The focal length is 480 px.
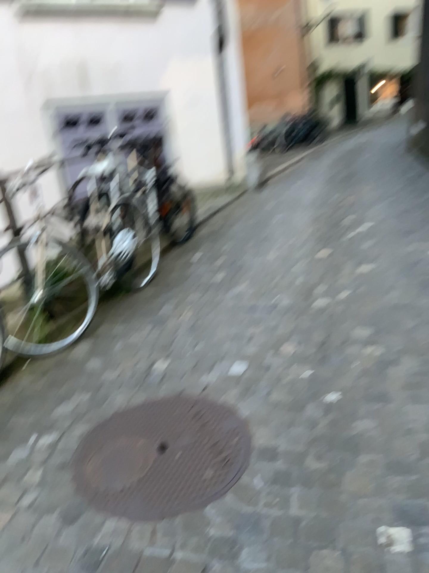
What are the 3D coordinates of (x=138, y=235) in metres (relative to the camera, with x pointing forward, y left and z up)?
(3.74, 0.59, 0.35)

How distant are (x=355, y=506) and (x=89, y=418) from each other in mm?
1242

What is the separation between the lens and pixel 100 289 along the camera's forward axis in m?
3.46

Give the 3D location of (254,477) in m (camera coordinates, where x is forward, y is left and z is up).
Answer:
(1.76, -0.15, -0.73)

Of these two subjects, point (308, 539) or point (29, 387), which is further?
point (29, 387)

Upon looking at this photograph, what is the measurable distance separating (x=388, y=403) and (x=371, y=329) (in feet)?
2.39

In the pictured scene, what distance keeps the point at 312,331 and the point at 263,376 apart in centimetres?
55

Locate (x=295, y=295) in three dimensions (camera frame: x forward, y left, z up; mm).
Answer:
(3330, -570, -107)

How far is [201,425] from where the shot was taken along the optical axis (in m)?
2.10

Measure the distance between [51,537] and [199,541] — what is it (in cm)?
51

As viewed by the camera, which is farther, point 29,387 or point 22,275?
point 22,275

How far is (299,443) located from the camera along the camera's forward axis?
1.90m

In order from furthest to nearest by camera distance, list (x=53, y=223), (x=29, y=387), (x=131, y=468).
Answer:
(x=53, y=223)
(x=29, y=387)
(x=131, y=468)

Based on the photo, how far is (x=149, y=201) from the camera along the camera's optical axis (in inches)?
163

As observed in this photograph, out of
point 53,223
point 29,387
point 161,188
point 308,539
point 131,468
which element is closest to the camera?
point 308,539

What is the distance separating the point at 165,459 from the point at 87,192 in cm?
241

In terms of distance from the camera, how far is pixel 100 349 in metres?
2.93

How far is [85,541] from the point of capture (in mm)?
1556

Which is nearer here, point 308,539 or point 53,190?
point 308,539

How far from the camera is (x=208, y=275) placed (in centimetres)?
395

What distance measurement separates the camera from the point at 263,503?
1629mm

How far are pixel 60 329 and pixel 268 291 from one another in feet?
4.82

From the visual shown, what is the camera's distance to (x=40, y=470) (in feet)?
6.32
